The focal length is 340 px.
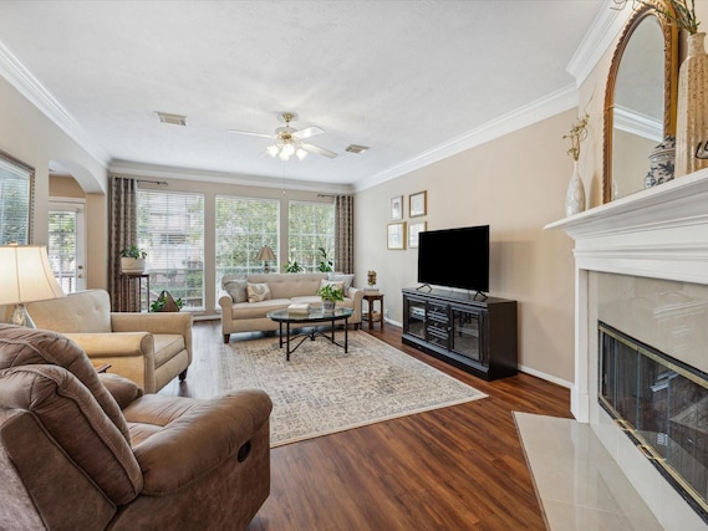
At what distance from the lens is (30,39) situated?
2.31 metres

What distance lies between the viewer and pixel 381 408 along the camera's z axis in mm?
2661

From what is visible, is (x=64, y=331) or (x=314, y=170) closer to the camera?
(x=64, y=331)

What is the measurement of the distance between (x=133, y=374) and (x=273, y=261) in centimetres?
449

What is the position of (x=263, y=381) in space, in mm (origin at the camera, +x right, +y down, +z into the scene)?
(-859, 1093, 3201)

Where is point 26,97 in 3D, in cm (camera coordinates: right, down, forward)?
(-270, -138, 281)

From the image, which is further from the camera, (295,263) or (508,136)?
(295,263)

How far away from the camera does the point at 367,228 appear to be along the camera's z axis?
662 cm

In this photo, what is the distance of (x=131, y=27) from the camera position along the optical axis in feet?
7.17

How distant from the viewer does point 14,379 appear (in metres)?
0.74

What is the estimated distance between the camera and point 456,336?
3.71 meters

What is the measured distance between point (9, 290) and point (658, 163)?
10.5ft

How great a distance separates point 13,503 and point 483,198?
412cm

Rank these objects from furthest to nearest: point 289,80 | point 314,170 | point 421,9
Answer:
point 314,170 > point 289,80 > point 421,9

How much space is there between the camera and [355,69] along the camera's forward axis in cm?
265

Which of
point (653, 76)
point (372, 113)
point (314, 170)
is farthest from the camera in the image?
point (314, 170)

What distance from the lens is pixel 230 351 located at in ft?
13.7

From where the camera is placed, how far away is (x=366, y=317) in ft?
18.6

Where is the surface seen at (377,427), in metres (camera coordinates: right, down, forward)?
(0.17, 1.15, 2.40)

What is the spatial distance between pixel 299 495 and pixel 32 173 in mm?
3349

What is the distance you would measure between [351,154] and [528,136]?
2.43 meters

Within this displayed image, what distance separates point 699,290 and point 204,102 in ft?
12.3

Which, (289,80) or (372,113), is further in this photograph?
(372,113)
